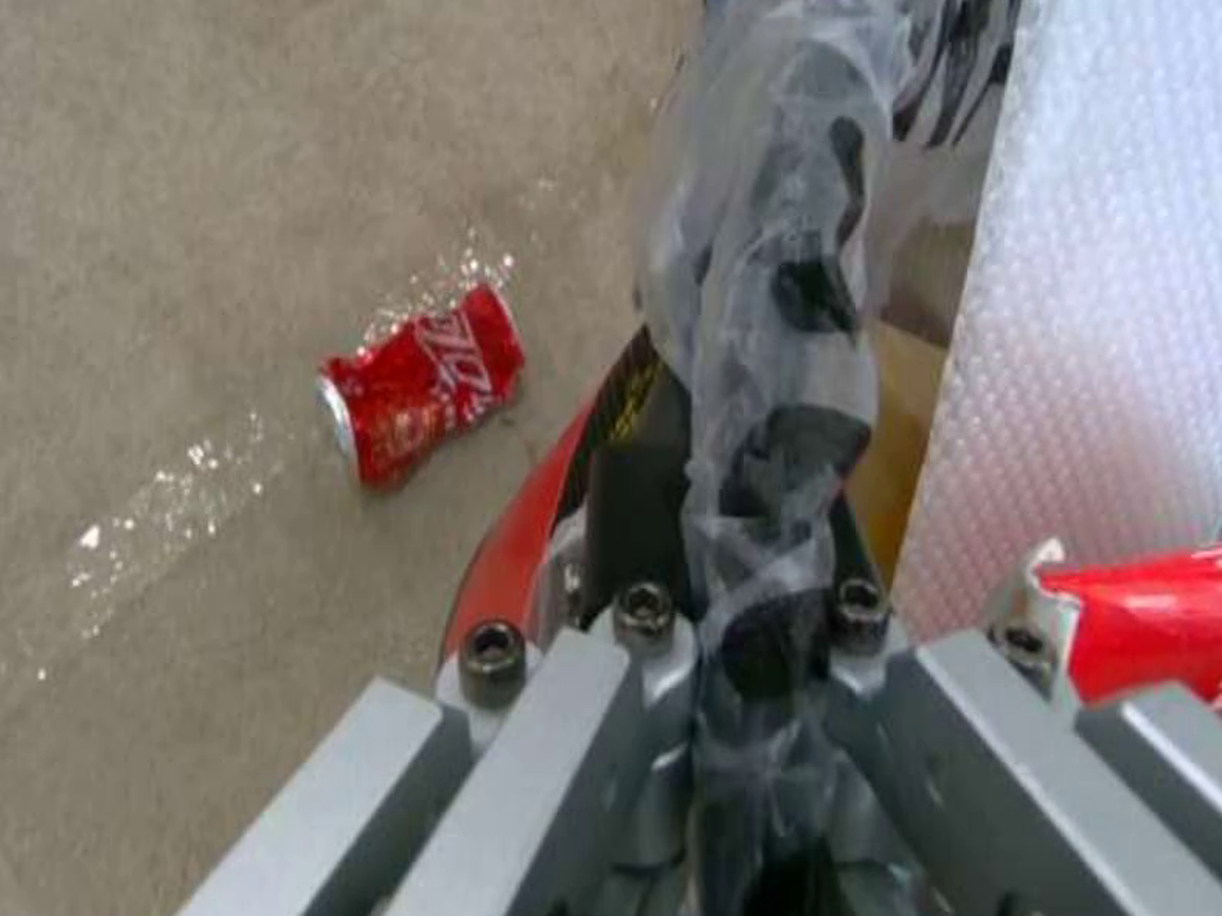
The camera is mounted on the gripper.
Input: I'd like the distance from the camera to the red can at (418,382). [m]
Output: 0.471
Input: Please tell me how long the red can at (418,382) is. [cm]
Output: 11.8
